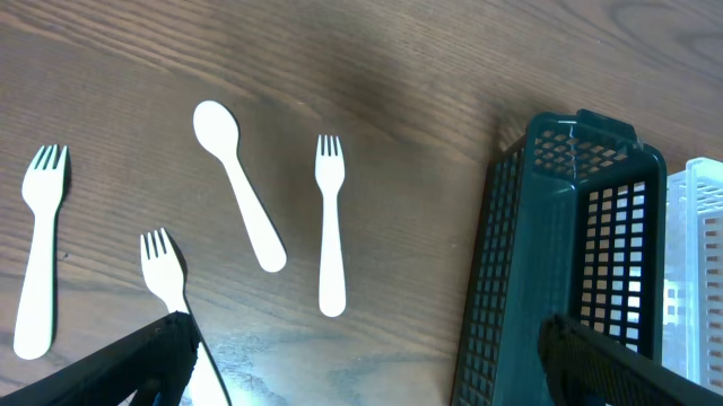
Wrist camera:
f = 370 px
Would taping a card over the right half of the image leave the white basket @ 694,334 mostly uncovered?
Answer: no
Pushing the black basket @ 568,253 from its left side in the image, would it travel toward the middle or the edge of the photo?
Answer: the edge
